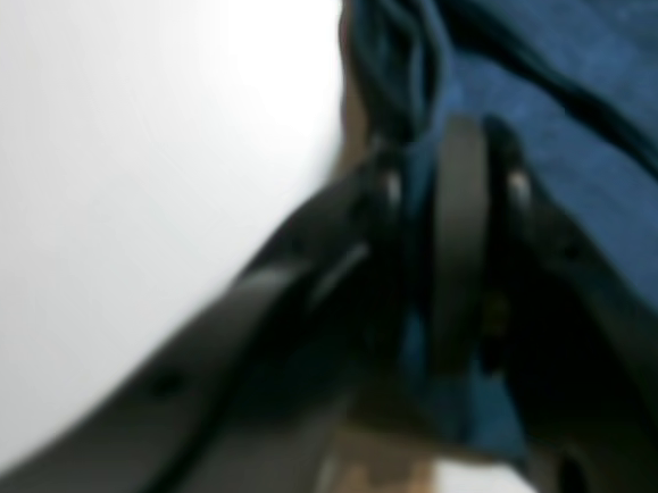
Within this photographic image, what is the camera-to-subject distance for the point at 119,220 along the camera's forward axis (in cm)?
13.2

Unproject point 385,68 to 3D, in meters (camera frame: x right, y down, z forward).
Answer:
(0.013, -0.039, 0.134)

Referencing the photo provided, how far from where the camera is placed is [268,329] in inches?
2.94

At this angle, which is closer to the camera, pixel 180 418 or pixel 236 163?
pixel 180 418

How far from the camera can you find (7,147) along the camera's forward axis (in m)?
0.127

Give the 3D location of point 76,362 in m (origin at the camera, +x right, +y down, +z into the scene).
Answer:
(-0.046, 0.021, 0.128)

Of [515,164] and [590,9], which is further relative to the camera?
[590,9]

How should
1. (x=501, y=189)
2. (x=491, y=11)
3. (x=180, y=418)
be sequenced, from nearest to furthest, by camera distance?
(x=180, y=418) → (x=501, y=189) → (x=491, y=11)

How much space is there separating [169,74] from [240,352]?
84 mm

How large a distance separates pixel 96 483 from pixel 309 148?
3.67 inches

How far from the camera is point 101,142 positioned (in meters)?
0.131

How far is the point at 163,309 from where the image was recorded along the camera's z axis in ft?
0.431

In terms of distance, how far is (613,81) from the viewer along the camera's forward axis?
146 millimetres

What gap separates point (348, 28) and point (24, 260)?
8.1cm

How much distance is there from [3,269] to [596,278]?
0.350ft

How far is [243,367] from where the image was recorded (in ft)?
0.226

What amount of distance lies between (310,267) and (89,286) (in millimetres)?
63

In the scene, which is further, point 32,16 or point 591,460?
point 32,16

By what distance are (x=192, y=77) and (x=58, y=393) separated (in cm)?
6.7

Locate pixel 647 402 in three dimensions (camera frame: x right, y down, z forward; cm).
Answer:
(3.1, 1.6, 5.8)

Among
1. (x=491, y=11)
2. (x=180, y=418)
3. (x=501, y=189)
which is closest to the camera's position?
(x=180, y=418)

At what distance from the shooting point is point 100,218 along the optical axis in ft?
0.430

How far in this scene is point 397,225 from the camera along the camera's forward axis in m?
0.097
